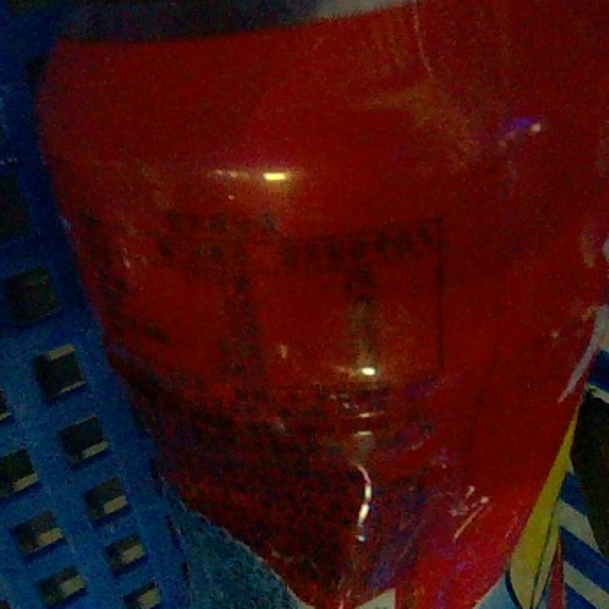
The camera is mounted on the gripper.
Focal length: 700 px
In the wrist view, how should the gripper be shifted to sit in line with the drink seen at (340, 273) in centimetres? Roughly is fine. Answer in JSON. Use signs: + is right and up.

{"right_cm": 0, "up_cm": 4}

How far does the drink seen at (340, 273) lie from the point of view of this shot in centimetres? Roughly is fine. Answer in JSON.

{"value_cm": 6}

